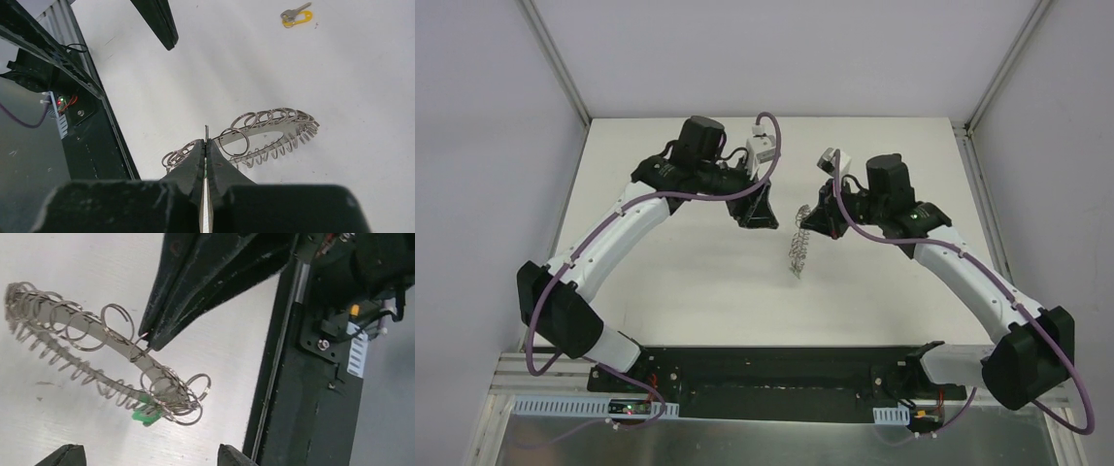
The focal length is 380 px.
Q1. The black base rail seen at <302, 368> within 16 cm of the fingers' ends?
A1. no

